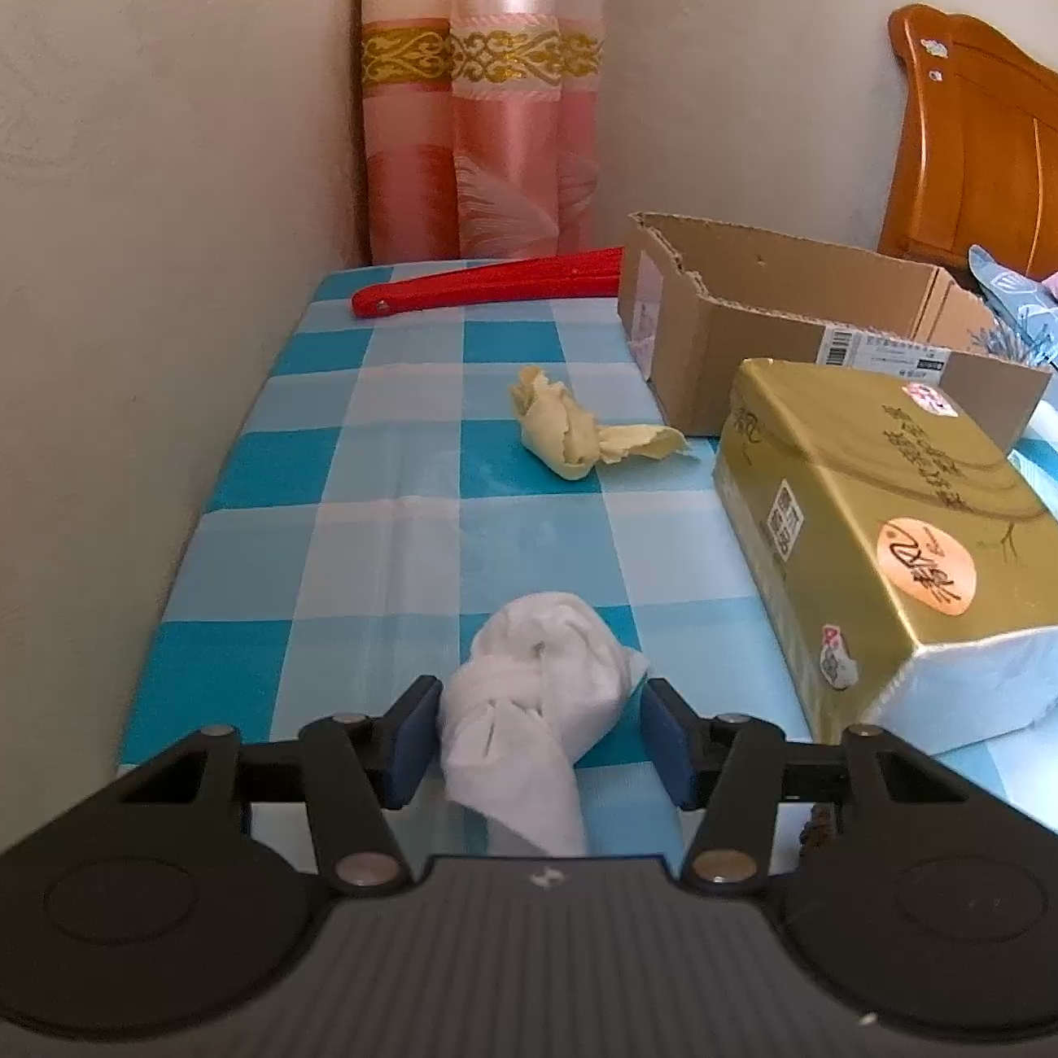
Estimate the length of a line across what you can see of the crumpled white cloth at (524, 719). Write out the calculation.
Real size ≈ 3.7 cm
Edges: (444, 693), (597, 743)
Size in the image = √((597 − 444)² + (743 − 693)²) = 161 px
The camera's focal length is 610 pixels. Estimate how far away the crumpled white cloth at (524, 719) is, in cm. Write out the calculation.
Distance = focal length × real size / size in the image = 610 × 3.7 / 161 = 14.0 cm
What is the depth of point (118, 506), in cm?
16.1
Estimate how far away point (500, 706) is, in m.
0.125
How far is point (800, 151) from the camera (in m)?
0.939
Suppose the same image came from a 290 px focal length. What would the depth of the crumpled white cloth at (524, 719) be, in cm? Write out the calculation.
Distance = focal length × real size / size in the image = 290 × 3.7 / 161 = 6.7 cm
